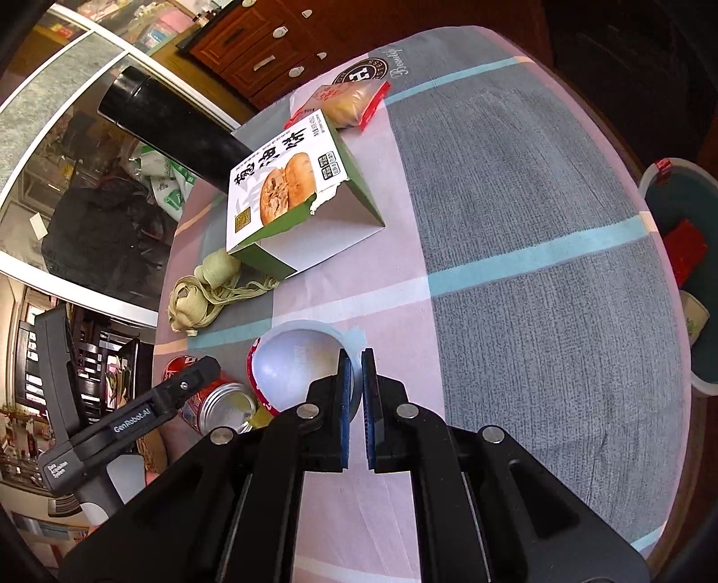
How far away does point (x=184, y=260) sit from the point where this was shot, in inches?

It's 13.9in away.

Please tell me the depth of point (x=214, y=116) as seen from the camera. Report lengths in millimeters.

Its depth is about 899mm.

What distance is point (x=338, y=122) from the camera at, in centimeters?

Approximately 23.9cm.

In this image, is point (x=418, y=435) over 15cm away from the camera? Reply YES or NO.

NO

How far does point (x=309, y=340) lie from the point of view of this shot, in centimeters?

Roughly 13.5cm.

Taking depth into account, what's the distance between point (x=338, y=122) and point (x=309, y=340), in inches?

Estimated: 8.6in.

